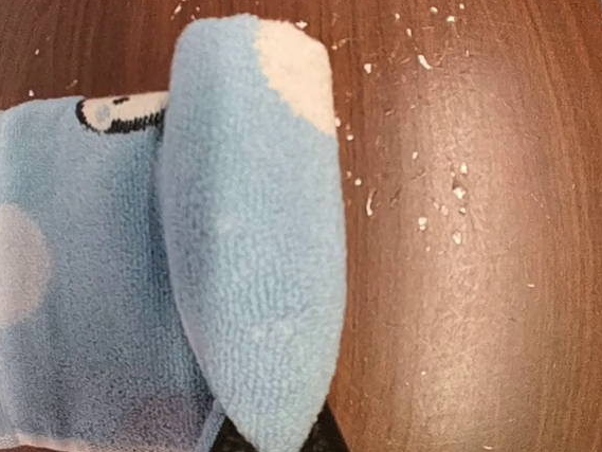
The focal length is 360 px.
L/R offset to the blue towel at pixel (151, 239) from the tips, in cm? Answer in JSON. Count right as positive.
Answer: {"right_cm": -3.8}
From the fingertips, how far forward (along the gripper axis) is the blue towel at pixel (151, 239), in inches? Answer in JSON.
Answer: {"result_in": 1.0}
